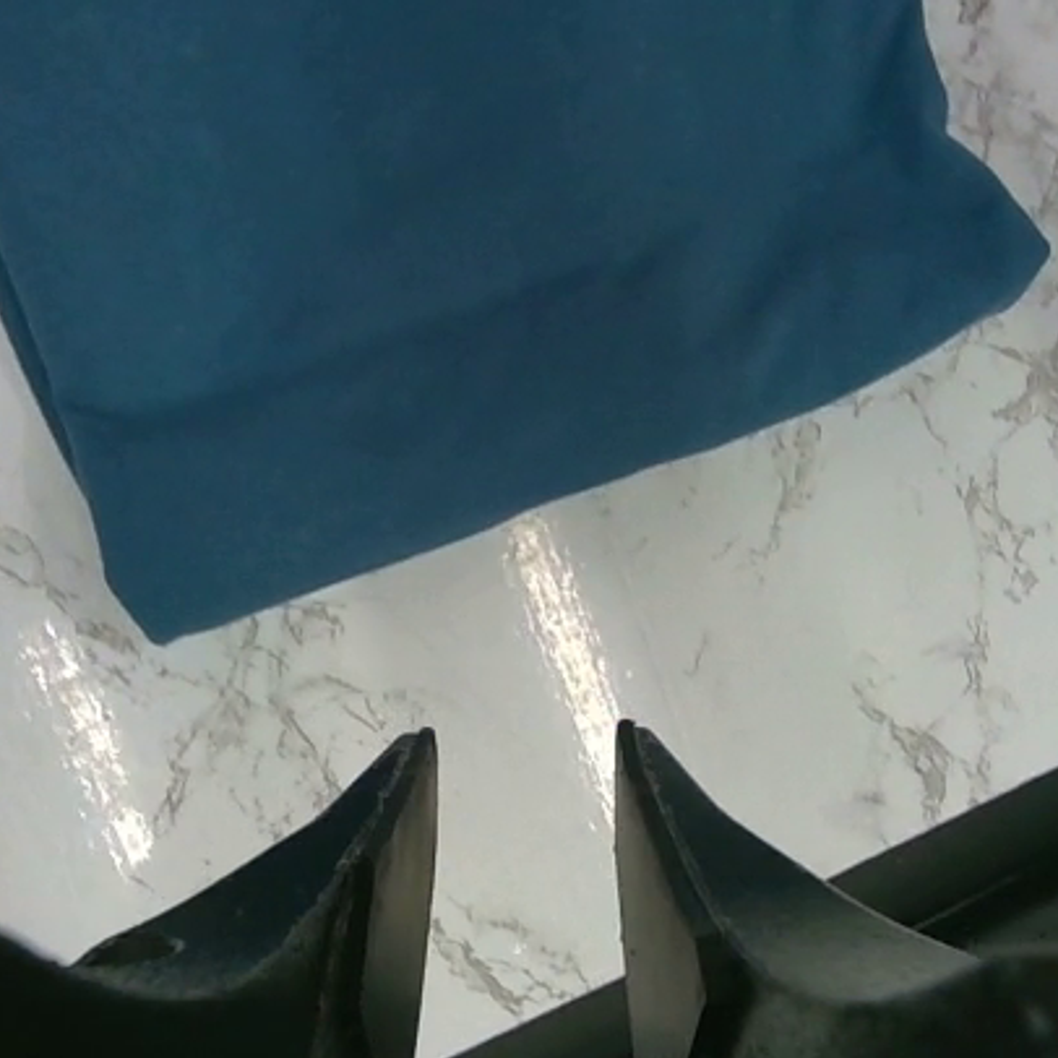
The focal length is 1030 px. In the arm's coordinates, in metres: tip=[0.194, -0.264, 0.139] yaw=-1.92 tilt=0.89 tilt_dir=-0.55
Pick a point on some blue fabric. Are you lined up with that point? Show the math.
Blue fabric: pixel (366, 280)
Where the gripper would land, going straight down: (412, 691)
Error right in the image ≈ -0.014 m
Error up in the image ≈ 0.101 m
Image right, in the arm's axes = (cos(yaw), sin(yaw)) = (cos(-1.92), sin(-1.92)) = (-0.342, -0.940)
Image up, in the arm's axes = (-sin(yaw), cos(yaw)) = (0.940, -0.342)
Move = error right × image right + error up × image up = -0.014 × (-0.342, -0.940) + 0.101 × (0.940, -0.342) = (0.100, -0.021) m
New position = tip + move = (0.194, -0.264) + (0.100, -0.021) = (0.294, -0.285) m
Distance to move = √(0.100² + (-0.021)²) = 0.102 m
Lined up (within 0.02 m)? 0.102 ≥ 0.02, so no
